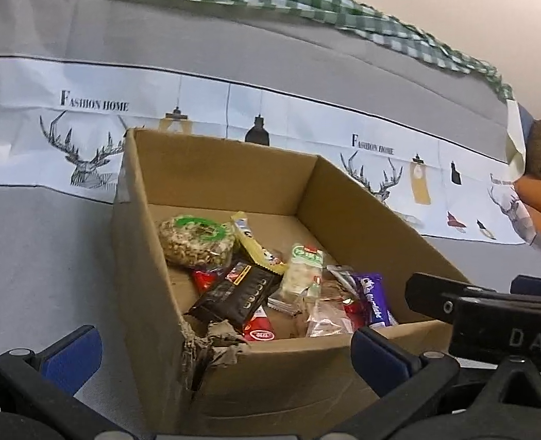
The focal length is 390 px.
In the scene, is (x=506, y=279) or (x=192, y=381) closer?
(x=192, y=381)

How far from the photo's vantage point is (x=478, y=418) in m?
0.06

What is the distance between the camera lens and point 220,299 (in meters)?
0.33

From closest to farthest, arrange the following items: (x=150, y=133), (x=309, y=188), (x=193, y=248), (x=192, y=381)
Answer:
(x=192, y=381), (x=193, y=248), (x=150, y=133), (x=309, y=188)

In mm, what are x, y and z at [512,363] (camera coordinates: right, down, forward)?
(66, 37, 82)

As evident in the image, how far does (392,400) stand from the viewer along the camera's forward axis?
7.5cm

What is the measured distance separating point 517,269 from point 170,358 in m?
0.94

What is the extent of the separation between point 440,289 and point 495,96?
128.9 cm

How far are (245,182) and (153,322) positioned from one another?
1.090 ft

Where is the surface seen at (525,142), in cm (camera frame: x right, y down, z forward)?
(103.0, -31.6, 126.8)

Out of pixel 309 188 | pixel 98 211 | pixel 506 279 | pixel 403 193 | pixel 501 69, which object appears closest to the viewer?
pixel 98 211

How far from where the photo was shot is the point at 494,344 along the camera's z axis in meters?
0.13

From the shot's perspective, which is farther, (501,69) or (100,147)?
(501,69)

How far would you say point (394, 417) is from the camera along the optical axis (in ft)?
0.22

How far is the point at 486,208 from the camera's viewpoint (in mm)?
1071

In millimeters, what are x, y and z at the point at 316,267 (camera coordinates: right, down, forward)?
(52, 53, 428)

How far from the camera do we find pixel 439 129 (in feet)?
3.32

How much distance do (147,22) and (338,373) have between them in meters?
0.66

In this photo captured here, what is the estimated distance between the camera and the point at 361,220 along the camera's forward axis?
482 mm

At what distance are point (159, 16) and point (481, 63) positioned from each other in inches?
39.51

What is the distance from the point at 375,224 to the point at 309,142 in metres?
0.40

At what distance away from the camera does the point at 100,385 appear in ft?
0.87

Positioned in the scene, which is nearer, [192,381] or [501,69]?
[192,381]
